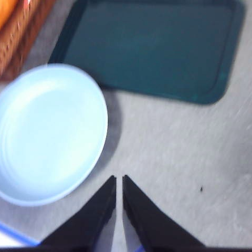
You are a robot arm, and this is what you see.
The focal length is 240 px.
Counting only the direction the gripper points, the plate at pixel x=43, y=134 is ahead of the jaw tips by 21.7 centimeters.
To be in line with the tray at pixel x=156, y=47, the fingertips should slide 5.3 centimeters right.
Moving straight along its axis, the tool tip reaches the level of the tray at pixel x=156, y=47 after 24.3 centimeters.
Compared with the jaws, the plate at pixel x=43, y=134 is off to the left.
